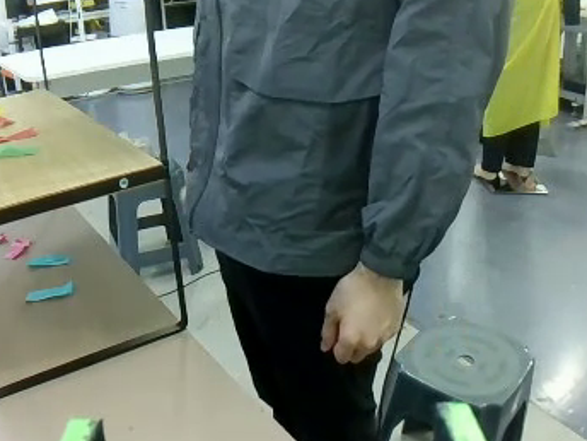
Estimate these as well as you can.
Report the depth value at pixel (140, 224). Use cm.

Roughly 234.6 centimetres.

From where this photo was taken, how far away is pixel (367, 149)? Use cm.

62.8 centimetres, roughly.

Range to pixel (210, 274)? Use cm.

Close to 243.1 centimetres.

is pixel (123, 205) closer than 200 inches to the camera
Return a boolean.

true

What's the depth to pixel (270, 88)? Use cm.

It's 61.3 centimetres away.

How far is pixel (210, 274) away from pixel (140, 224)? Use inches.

roughly 13.5 inches

